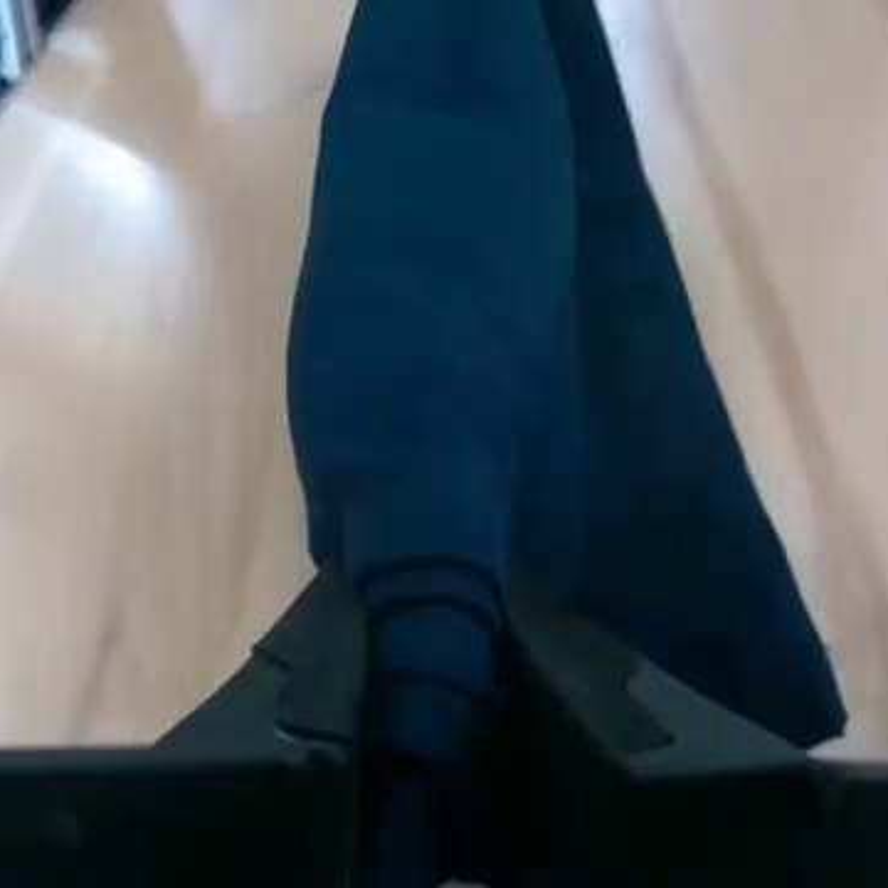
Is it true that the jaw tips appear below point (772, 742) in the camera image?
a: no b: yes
a
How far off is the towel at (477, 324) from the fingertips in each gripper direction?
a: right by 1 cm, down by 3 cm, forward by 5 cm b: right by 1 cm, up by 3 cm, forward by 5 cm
b
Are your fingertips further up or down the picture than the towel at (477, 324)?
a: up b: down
b
